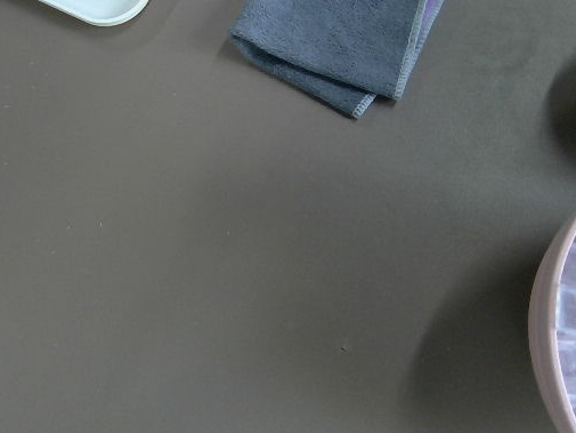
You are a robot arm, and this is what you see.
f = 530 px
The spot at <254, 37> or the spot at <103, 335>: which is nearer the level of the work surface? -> The spot at <103, 335>.
